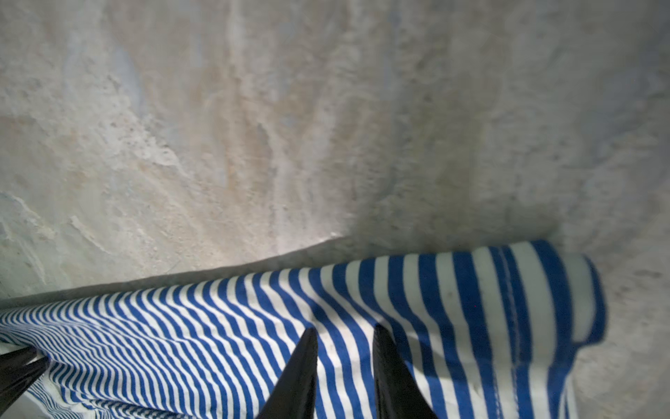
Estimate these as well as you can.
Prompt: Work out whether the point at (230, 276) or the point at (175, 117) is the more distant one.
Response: the point at (230, 276)

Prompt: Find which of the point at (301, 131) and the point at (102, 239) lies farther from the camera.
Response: the point at (102, 239)

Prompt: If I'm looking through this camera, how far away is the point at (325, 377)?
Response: 10.5 cm

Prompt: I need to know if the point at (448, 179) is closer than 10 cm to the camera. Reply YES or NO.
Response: YES

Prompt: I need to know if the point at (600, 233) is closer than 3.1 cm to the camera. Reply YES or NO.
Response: NO

